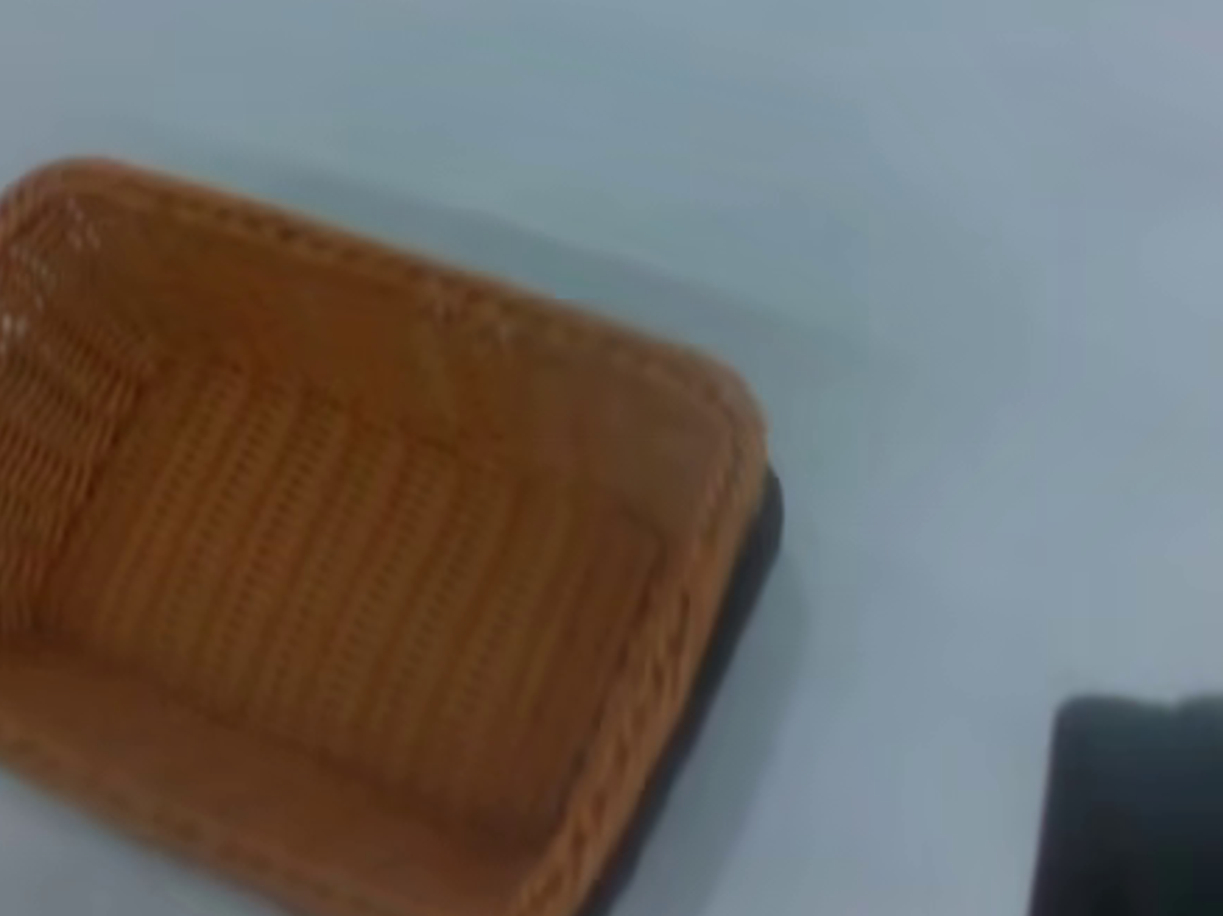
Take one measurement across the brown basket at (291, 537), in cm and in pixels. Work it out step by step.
Actual span ≈ 20.1 cm
Edges: (140, 837), (421, 257)
Apparent span = √((421 - 140)² + (837 - 257)²) = 644 px
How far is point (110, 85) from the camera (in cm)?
82.3
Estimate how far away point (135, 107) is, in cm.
81.4
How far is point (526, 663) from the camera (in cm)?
58.9
